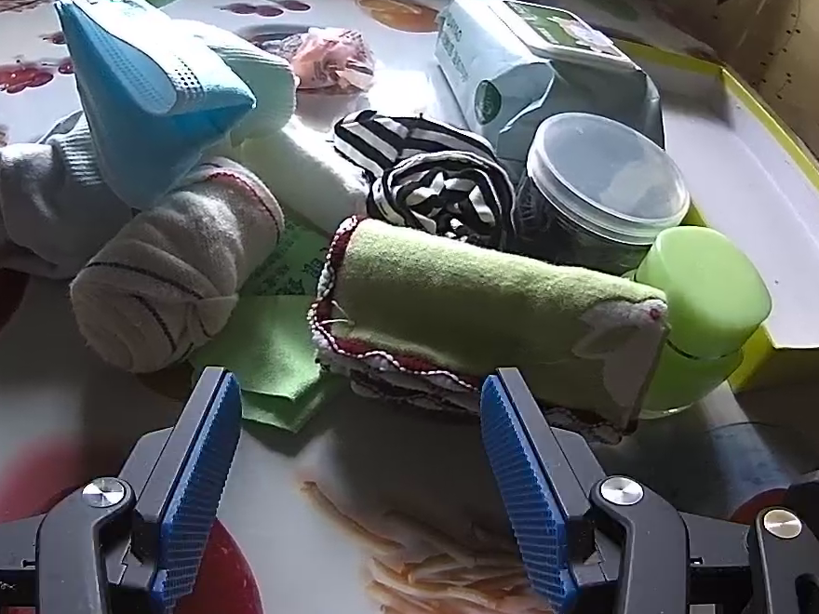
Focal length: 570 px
Which side should I shove the blue face mask from, left or right, so it slides out of the frame across the closer side edge?

right

From the middle of the image, which direction, right or left, should a sideways sweep go so that it meets the blue face mask on its way to the border?

left

